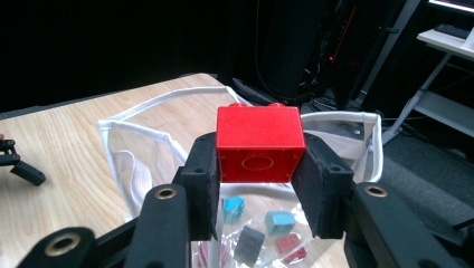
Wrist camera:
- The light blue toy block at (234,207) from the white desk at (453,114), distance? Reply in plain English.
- In the real scene, the light blue toy block at (234,207) and the white desk at (453,114) are separated by 1879 mm, point to point.
